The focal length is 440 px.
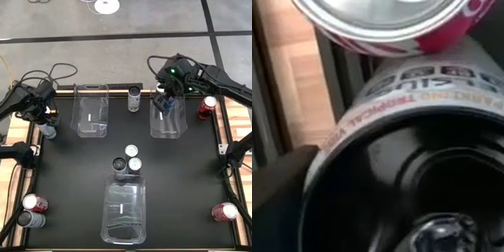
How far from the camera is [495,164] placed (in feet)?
0.260

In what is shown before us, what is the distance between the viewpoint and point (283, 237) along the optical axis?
0.279 feet

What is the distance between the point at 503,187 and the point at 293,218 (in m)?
0.041

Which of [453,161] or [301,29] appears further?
[301,29]

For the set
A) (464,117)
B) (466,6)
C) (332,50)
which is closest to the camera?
(464,117)

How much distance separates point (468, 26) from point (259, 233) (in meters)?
0.068

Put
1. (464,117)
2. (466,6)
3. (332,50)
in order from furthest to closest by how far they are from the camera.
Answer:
(332,50) → (466,6) → (464,117)

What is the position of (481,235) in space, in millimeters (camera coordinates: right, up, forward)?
(19, -20, 82)

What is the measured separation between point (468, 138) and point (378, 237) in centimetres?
2.6

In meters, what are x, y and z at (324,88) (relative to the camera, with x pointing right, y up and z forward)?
(-0.029, 0.021, 0.242)

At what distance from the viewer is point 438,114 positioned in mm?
79

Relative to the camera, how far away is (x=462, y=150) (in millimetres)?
80

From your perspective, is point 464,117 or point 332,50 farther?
point 332,50

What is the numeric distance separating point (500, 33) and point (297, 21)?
10.8cm

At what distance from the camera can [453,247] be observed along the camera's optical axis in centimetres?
8.2

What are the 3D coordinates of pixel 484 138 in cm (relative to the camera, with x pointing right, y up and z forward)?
(1.9, -0.2, 7.9)

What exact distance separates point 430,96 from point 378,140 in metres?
0.013

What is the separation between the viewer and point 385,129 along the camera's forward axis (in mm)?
80

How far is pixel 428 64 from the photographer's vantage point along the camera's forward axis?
105 millimetres

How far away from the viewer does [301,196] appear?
0.090 m

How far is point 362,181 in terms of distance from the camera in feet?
0.277
